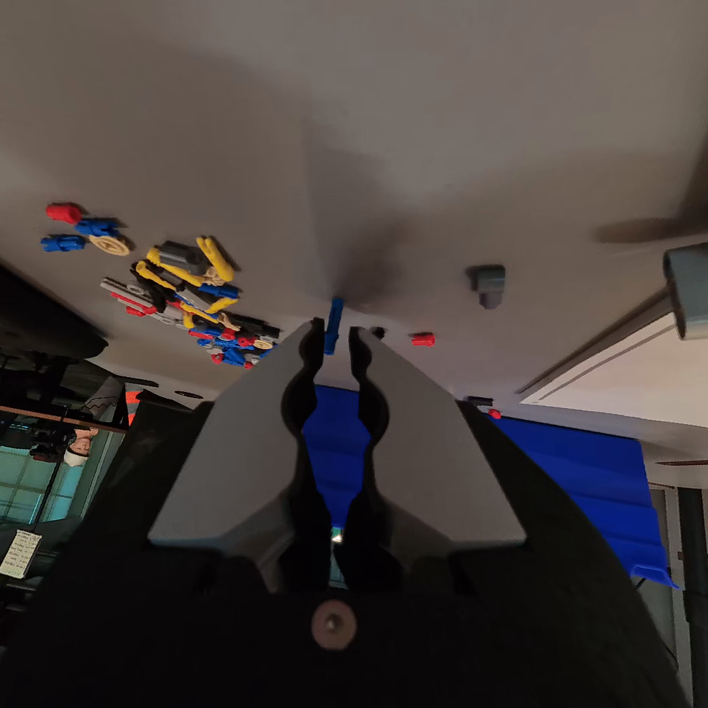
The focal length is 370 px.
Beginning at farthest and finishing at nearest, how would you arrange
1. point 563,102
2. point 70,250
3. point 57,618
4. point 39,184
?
point 70,250, point 39,184, point 563,102, point 57,618

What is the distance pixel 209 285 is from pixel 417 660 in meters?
0.144

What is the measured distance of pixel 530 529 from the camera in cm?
6.5

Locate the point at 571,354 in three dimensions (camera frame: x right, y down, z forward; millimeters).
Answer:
(97, 1, 171)

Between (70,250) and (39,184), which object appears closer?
(39,184)

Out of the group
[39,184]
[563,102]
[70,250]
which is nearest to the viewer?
[563,102]

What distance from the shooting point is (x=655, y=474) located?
1.533 ft

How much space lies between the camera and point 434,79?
0.228 feet

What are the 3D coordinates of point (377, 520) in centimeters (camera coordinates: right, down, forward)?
(0.4, 3.2, 7.0)

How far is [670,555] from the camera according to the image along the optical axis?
368.4 cm

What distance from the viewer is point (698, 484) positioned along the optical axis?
486mm

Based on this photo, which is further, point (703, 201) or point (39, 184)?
point (39, 184)

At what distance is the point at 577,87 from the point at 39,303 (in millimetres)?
244

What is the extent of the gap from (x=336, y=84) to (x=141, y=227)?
8.9cm

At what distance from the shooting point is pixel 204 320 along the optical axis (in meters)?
0.195

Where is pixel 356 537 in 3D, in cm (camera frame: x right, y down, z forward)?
(0.0, 11.1, 21.9)

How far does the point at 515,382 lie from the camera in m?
0.219

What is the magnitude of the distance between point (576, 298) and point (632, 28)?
0.082 m

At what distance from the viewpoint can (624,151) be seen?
0.254ft

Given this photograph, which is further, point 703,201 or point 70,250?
point 70,250

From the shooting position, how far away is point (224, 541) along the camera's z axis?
2.42 inches

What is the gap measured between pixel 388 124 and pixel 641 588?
5.657 m

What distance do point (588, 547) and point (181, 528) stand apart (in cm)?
7.0
